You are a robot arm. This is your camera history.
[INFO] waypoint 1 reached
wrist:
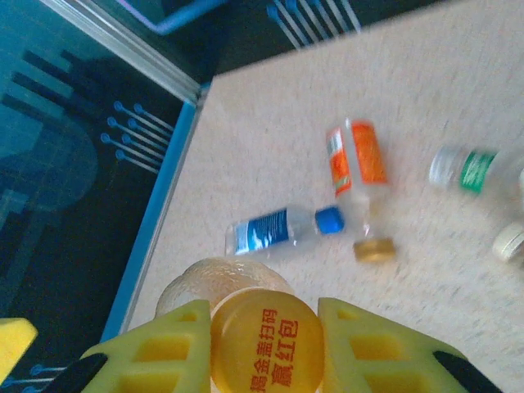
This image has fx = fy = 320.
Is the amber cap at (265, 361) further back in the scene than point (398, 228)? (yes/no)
no

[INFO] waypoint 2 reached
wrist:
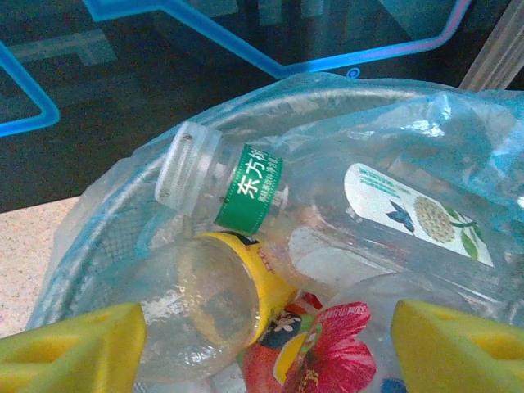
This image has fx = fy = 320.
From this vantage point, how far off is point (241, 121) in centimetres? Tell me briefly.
Estimated at 16.9 cm.

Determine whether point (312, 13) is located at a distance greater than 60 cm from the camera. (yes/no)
no

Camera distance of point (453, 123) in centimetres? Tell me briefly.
Depth: 15.4 cm.

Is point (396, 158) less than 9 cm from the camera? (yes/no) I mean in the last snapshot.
no

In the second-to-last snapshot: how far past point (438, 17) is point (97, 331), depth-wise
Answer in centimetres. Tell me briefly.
Close to 24.5 cm.

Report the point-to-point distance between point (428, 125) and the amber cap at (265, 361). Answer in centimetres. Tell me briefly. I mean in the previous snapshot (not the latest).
Just about 36.8 cm.

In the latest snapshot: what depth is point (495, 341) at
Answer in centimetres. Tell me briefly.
Roughly 7.0 cm.

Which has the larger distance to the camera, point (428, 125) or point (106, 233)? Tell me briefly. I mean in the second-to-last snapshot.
Point (106, 233), I'd say.

